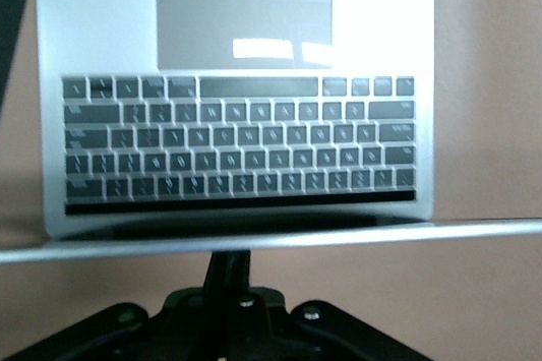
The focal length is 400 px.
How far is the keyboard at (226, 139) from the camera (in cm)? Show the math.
Real size ≈ 27.2 cm
Endpoints: (65, 143), (415, 135)
Apparent size = √((415 − 65)² + (143 − 135)²) = 350 px
Depth = focal length × real size / apparent size = 400 × 27.2 / 350 = 31.1 cm
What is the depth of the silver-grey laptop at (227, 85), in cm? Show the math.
Real size ≈ 30.3 cm
Endpoints: (41, 92), (432, 78)
Apparent size = √((432 − 41)² + (92 − 78)²) = 391 px
Depth = focal length × real size / apparent size = 400 × 30.3 / 391 = 31.0 cm
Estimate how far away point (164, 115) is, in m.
0.295
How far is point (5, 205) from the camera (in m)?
0.290
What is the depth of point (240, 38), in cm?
30.1
